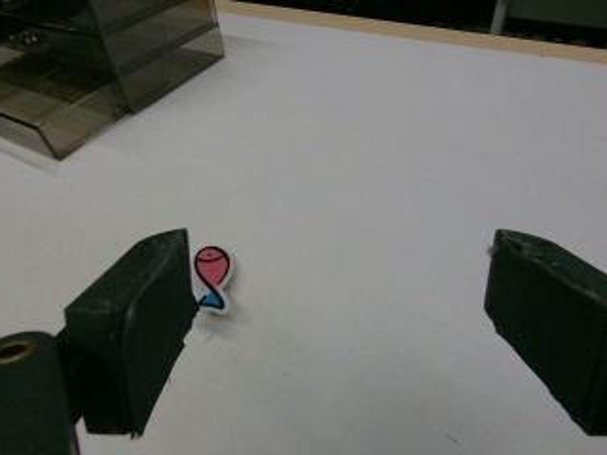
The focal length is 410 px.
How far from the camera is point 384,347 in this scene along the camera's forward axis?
190 mm

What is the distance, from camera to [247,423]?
17.2 centimetres

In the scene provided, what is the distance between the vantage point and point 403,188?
10.48 inches

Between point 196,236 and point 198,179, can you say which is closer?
point 196,236

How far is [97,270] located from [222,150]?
12.6cm

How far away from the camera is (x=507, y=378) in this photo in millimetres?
176

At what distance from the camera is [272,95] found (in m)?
0.367

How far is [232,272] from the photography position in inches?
8.74

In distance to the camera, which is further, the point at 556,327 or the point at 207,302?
the point at 207,302

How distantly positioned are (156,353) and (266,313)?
0.135 meters

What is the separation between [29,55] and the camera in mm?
407

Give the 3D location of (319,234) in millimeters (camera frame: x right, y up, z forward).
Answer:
(10, -4, 244)

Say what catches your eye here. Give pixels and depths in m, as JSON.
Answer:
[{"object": "fish", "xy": [213, 275], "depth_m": 0.219}, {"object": "box", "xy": [74, 76], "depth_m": 0.395}]

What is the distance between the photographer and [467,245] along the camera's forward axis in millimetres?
228

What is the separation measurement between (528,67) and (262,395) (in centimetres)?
36.1

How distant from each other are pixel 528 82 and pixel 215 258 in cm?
30.2

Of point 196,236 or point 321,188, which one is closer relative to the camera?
point 196,236

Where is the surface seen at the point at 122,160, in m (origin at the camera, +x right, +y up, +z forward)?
(-0.139, 0.052, 0.316)
